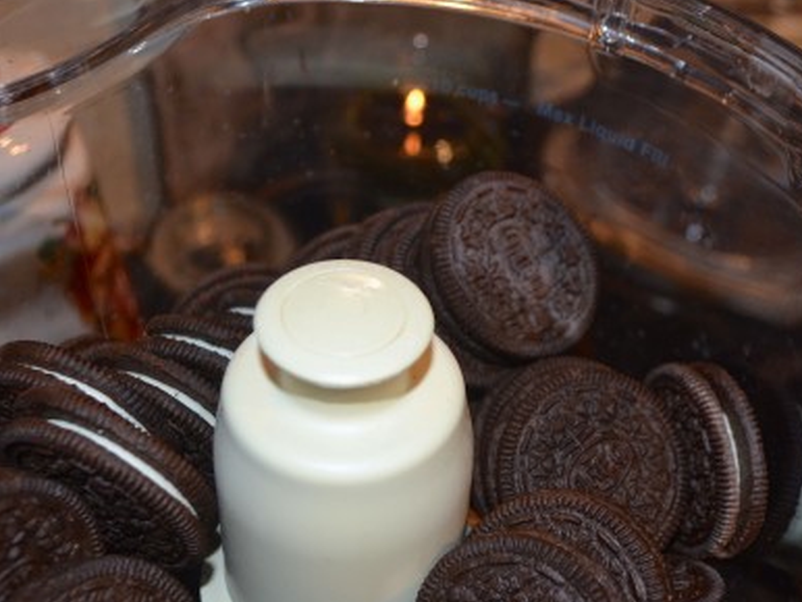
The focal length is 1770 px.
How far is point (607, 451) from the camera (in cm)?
38.5
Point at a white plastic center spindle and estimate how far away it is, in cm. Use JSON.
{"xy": [339, 459], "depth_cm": 34.6}
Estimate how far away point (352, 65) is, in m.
0.456
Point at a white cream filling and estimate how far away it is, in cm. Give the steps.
Position in the image: (129, 461)
Opposite edges: (48, 420), (198, 511)
Size in the image = √((198 - 48)² + (511 - 420)²) = 175 px
True size ≈ 3.5 cm
Distance from the camera = focal length · true size / size in the image = 1770 · 3.5 / 175 = 35.4 cm
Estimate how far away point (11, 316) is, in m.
0.419
